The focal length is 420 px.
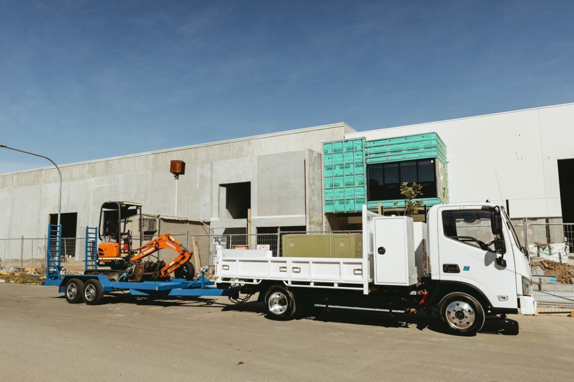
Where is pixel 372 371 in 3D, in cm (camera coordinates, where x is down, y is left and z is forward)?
(263, -125, 618)

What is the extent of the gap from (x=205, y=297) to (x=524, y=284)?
1039 cm

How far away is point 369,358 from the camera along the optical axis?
22.7ft

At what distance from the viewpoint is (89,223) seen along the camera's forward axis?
4034cm

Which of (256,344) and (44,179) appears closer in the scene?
(256,344)

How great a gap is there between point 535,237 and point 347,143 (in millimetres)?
12263

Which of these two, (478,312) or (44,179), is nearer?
(478,312)

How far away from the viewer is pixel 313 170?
28328mm

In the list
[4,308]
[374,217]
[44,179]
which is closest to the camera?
[374,217]

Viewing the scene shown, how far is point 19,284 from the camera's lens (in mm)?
21891

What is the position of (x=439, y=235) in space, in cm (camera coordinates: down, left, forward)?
(96, -327, 908)

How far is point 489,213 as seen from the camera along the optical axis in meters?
8.70

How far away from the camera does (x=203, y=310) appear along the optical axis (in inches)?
477

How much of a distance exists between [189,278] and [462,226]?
29.5ft

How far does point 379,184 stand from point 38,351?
22.9 m

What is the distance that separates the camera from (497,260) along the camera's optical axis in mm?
8477

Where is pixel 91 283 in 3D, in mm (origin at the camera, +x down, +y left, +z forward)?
(2894, 6105, 13266)

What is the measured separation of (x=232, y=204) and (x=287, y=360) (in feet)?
99.2

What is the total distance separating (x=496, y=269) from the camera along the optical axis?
853 cm

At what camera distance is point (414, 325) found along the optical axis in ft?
32.1

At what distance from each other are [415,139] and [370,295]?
18788 mm

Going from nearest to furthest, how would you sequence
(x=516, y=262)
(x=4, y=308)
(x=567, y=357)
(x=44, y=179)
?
(x=567, y=357)
(x=516, y=262)
(x=4, y=308)
(x=44, y=179)
